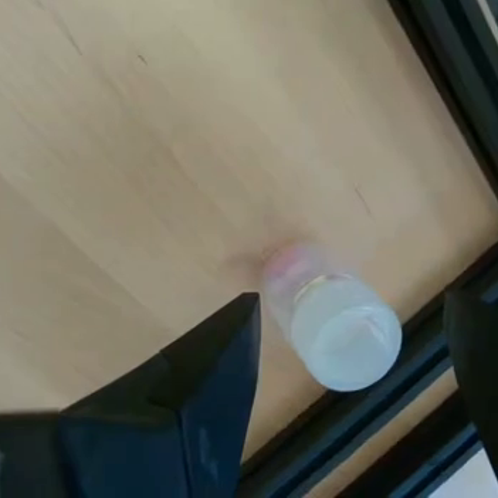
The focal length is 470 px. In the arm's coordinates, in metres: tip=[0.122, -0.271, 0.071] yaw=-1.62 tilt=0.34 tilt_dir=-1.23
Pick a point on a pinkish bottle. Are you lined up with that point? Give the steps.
Pinkish bottle: at (329, 328)
Where the gripper would land: (266, 244)
Offset right in the picture ~ 0.006 m
Offset up in the picture ~ -0.014 m
Picture right, in the arm's axes = (cos(yaw), sin(yaw)) = (cos(-1.62), sin(-1.62)) = (-0.049, -0.999)
Picture up, in the arm's axes = (-sin(yaw), cos(yaw)) = (0.999, -0.049)
Move = offset right * picture right + offset up * picture up = 0.006 * (-0.049, -0.999) + (-0.014) * (0.999, -0.049) = (-0.014, -0.005) m
New position = tip + move = (0.122, -0.271) + (-0.014, -0.005) = (0.108, -0.276) m
Distance to move = sqrt((-0.014)**2 + (-0.005)**2) = 0.015 m
Lined up (within 0.02 m)? 0.015 < 0.02, so yes
